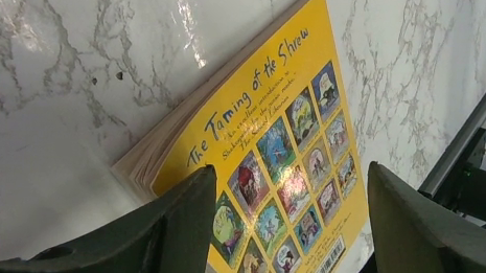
Q1. Relative to the hand, does the yellow book fall on the left or right? Reply in plain English.
A1. Left, no doubt.

